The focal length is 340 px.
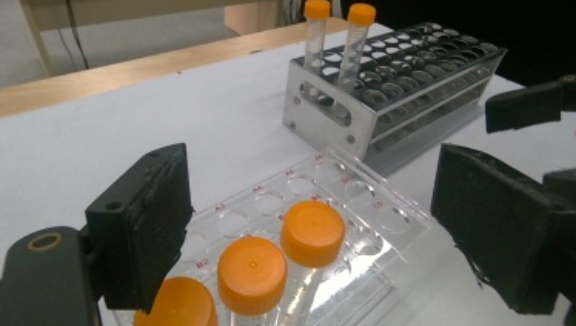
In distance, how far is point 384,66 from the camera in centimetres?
31.8

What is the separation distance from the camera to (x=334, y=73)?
0.977 ft

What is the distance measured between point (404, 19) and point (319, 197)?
125.8 centimetres

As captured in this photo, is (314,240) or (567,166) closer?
(314,240)

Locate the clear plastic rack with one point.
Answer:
(351, 205)

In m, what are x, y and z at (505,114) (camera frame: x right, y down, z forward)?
(0.133, -0.030, 0.207)

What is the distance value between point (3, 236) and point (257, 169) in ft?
0.633

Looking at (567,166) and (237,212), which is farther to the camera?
(567,166)

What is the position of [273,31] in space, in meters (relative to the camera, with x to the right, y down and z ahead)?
(-0.027, -0.239, 0.603)

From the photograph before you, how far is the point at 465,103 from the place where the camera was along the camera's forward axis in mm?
401

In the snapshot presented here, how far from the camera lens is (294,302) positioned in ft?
0.462

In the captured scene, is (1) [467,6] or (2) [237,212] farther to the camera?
(1) [467,6]

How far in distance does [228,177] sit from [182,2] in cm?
148.5

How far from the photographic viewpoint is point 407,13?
4.019 ft

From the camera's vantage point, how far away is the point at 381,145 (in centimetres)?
30.6

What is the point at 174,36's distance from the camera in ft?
7.032

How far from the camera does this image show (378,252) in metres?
0.169

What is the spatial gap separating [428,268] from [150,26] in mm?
2445
